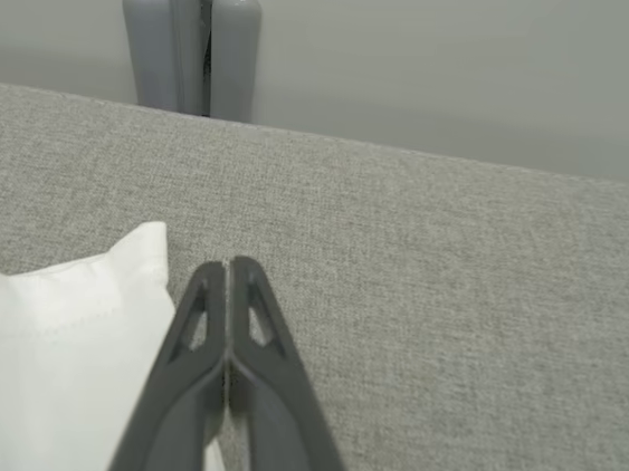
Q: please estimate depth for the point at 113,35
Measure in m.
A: Roughly 0.452 m from the viewpoint.
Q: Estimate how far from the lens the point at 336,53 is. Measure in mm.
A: It's 463 mm away.
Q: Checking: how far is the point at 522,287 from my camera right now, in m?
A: The camera is 0.167 m from the point at 522,287.
